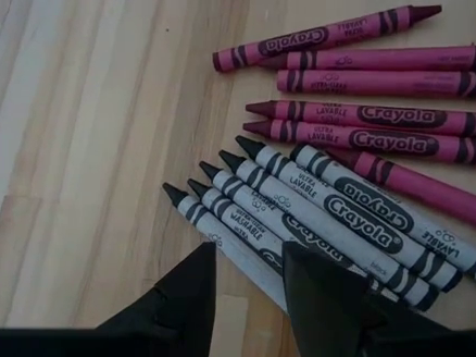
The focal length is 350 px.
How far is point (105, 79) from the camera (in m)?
0.182
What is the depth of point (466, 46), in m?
0.126
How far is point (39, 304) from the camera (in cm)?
15.9
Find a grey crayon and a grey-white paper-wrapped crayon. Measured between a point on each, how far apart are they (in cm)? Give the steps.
Grey crayon: at (472, 260), depth ~ 10.7 cm
Grey-white paper-wrapped crayon: at (409, 286), depth ~ 11.0 cm
Difference across the image ~ 2.0 cm
Depth difference = 11.0 - 10.7 = 0.3 cm
Distance = sqrt(difference across the image**2 + depth difference**2) = sqrt(2.0**2 + 0.3**2) = 2.0 cm
